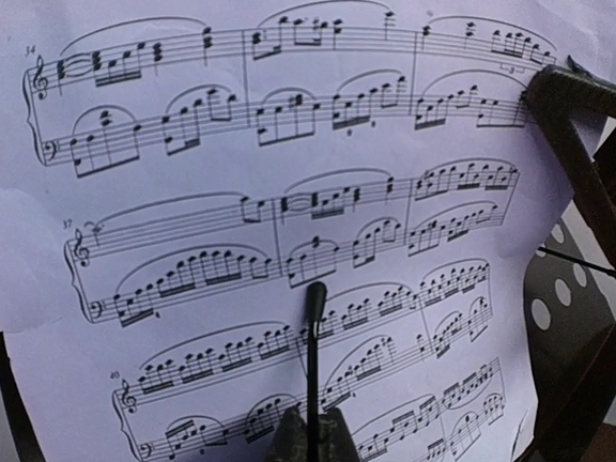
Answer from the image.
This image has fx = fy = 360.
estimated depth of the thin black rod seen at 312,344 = 107 millimeters
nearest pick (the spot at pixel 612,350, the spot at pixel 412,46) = the spot at pixel 412,46
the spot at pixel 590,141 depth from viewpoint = 98 millimeters
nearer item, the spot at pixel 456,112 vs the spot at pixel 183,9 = the spot at pixel 183,9
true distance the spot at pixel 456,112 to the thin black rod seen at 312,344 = 83 millimeters
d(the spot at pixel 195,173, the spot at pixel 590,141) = 129 millimeters
